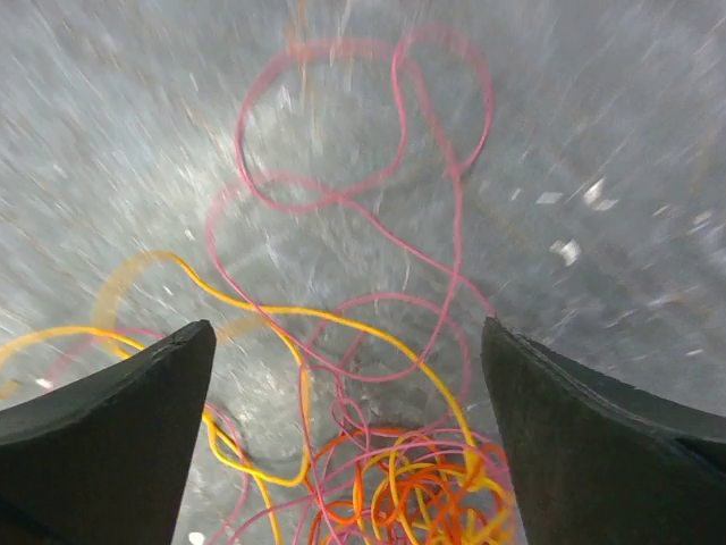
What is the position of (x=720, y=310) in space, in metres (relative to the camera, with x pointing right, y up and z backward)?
(0.140, -0.015, -0.194)

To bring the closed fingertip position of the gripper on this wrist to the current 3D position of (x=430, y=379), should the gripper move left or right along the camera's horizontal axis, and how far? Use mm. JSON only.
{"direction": "right", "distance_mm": 33}

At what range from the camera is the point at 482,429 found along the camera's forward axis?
205 mm

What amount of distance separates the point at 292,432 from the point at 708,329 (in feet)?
0.57

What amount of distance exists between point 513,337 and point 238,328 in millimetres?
122

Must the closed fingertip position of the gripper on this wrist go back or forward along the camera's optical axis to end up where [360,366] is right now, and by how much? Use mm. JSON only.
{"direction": "forward", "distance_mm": 57}

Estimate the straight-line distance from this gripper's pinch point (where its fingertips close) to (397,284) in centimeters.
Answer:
5.7

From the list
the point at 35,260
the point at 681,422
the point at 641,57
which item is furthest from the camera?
the point at 35,260

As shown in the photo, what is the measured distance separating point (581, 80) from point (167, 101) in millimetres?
166

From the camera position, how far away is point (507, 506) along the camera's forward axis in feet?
0.59

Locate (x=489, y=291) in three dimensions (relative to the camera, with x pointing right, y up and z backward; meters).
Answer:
(0.051, -0.008, -0.200)

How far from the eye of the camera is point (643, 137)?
19.0cm

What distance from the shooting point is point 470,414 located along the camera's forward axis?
0.671 feet

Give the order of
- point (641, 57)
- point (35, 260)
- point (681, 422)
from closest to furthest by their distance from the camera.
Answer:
1. point (681, 422)
2. point (641, 57)
3. point (35, 260)

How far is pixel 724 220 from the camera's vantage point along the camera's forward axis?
7.53 inches

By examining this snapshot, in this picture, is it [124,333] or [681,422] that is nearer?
[681,422]

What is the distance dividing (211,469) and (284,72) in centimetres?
17.3

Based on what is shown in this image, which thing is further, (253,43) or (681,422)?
(253,43)

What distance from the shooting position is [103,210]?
20.7 centimetres

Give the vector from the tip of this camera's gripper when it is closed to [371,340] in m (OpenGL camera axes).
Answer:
(0.009, -0.011, -0.055)

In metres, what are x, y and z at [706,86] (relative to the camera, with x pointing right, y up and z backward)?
(0.130, 0.070, -0.187)

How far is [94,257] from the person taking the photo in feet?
0.69

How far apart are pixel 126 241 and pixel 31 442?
0.520ft

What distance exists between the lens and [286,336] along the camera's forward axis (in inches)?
8.14

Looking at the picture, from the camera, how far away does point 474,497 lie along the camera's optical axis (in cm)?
20.6

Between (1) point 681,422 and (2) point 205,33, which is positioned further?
(2) point 205,33

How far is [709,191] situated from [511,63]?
0.09 m
